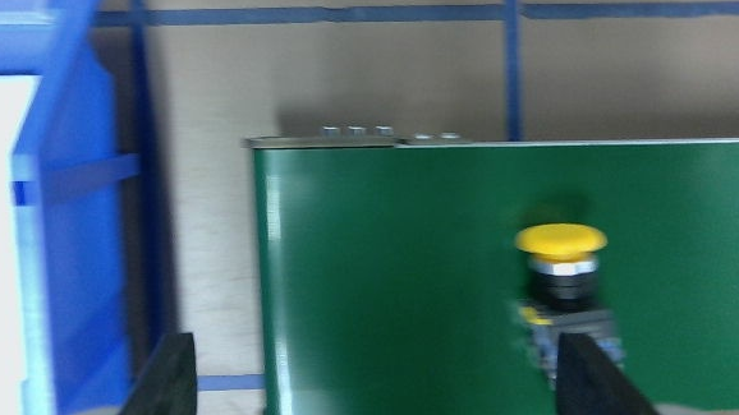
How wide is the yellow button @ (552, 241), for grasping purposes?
19 millimetres
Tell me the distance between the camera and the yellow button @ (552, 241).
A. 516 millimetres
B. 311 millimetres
B
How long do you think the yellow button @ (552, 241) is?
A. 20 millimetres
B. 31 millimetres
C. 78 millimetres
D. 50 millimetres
D
